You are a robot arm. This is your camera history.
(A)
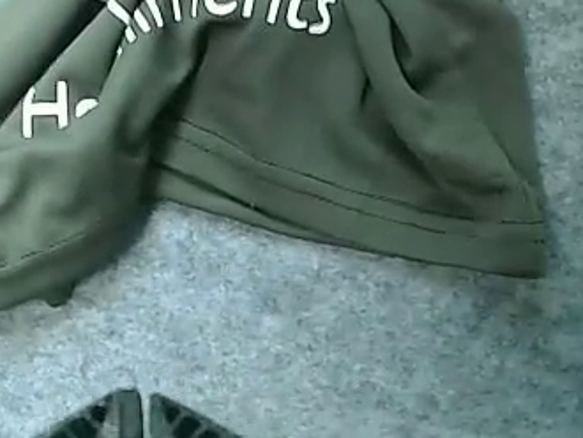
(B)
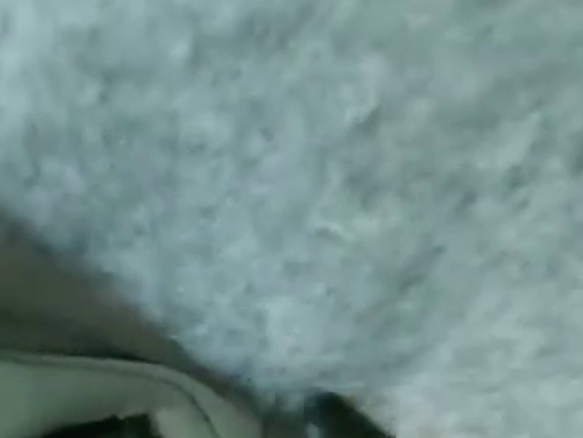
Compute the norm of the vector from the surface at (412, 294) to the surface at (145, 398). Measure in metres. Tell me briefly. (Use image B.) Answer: Close to 0.039 m.
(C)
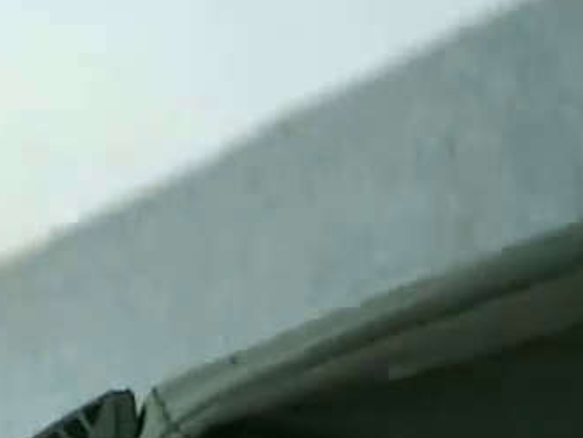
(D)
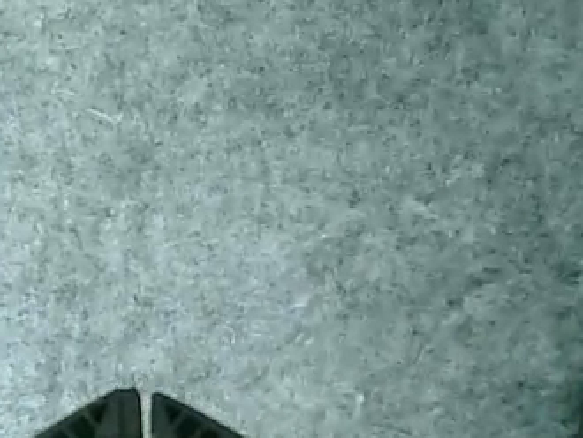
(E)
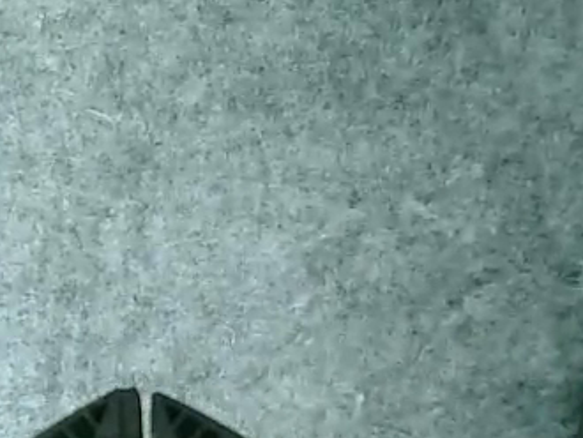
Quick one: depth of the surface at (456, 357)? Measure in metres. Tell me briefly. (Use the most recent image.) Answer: It's 0.240 m away.
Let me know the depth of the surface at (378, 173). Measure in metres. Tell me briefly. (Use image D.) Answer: Somewhere near 0.228 m.
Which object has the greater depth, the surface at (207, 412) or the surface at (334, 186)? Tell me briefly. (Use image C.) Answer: The surface at (334, 186) is the more distant one.
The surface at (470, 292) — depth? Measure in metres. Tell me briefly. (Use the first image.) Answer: Approximately 0.288 m.
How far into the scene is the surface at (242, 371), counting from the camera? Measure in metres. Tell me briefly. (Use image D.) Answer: It's about 0.232 m away.
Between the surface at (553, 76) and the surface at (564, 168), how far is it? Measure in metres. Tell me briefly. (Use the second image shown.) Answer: That's roughly 0.012 m.
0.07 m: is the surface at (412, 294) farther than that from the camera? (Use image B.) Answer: Yes.
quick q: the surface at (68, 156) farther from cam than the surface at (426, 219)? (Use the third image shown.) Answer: Yes.
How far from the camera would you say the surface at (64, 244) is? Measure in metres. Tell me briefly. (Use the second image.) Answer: 0.098 m or so.
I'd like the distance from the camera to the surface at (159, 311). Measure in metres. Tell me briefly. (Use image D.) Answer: Looks like 0.227 m.
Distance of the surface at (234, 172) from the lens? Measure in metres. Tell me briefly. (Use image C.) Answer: Depth: 0.527 m.
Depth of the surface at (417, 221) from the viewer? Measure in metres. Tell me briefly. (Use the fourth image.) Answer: Its depth is about 0.231 m.
